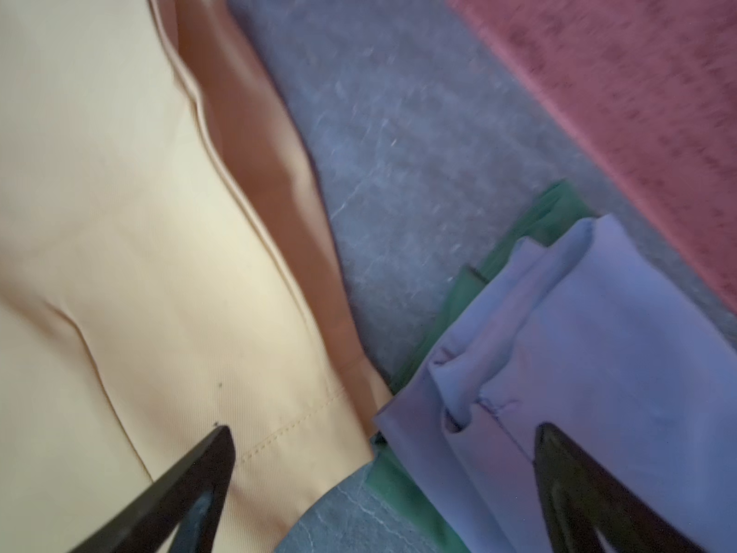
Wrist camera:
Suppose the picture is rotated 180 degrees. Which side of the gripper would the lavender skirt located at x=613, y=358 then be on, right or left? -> left
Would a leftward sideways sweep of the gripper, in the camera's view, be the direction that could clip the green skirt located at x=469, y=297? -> no
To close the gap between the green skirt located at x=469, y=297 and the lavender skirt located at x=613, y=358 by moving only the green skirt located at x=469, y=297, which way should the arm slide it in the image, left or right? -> right
